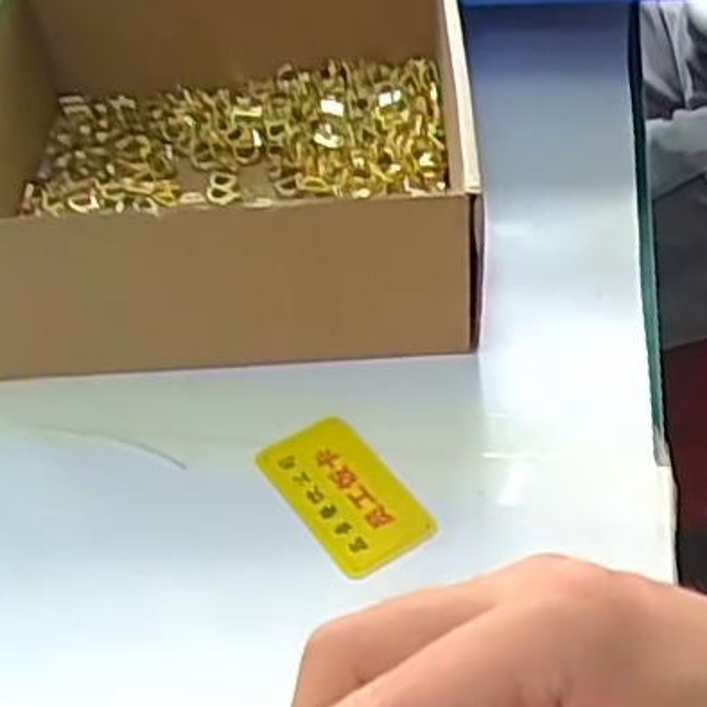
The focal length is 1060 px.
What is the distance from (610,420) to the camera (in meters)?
0.370

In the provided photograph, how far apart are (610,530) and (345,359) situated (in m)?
0.123

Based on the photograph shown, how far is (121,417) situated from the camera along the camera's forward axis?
39.1 cm

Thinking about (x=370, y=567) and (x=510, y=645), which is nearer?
(x=510, y=645)

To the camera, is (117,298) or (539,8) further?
(539,8)

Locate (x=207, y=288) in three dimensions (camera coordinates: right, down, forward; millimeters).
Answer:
(-52, -23, 386)

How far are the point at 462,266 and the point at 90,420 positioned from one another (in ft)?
0.478

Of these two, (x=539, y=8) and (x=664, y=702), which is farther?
(x=539, y=8)

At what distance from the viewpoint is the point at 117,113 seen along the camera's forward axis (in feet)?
1.773

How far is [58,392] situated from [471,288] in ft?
0.524

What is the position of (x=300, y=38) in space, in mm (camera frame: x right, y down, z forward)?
(-25, -154, 541)

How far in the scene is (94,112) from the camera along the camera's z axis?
0.543m

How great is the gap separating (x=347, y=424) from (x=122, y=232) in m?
0.101

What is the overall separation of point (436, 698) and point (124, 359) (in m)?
0.238

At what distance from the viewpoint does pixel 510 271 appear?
436mm

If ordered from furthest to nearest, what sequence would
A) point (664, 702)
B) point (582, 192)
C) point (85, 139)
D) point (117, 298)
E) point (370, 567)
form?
point (85, 139) > point (582, 192) > point (117, 298) > point (370, 567) > point (664, 702)

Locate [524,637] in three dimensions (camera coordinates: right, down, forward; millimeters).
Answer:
(34, 56, 204)

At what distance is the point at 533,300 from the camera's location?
16.61 inches

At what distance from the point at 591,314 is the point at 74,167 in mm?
252

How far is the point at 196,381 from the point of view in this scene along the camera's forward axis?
1.330 feet

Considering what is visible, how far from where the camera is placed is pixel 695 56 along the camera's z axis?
84.6 cm

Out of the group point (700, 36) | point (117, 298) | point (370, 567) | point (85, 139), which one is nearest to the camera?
point (370, 567)

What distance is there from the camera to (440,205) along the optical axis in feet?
1.174
